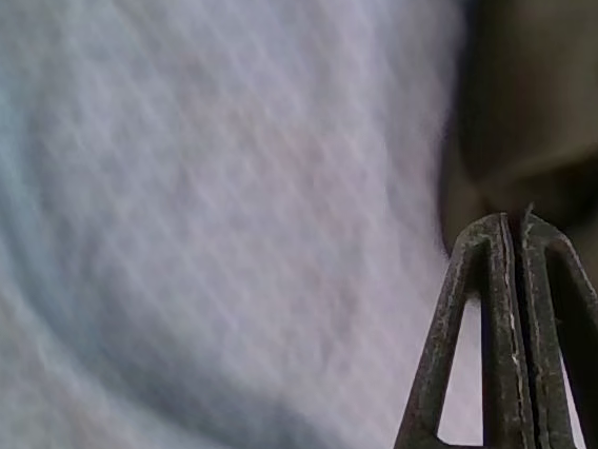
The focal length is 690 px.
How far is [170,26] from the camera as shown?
20.2 cm

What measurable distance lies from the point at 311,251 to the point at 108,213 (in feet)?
0.19

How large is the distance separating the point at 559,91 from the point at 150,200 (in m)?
0.12

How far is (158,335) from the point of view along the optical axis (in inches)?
8.27

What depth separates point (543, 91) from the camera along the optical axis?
185 millimetres

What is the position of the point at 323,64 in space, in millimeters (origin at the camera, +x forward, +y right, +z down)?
(207, 8, -47)

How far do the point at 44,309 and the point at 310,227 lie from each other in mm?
76

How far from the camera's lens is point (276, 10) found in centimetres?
20.3

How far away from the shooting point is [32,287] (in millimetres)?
206

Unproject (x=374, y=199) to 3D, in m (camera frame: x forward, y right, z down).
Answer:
(0.214, 0.024, -0.008)

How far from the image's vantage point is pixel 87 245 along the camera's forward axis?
0.685 ft

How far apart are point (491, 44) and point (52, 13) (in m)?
0.12

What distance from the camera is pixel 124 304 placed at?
210 mm

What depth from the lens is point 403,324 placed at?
21.8 centimetres

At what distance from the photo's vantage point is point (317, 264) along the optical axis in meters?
0.21

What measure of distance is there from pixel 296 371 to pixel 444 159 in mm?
81

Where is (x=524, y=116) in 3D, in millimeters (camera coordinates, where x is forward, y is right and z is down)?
(188, 64, -31)

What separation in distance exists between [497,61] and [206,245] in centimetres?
10.0
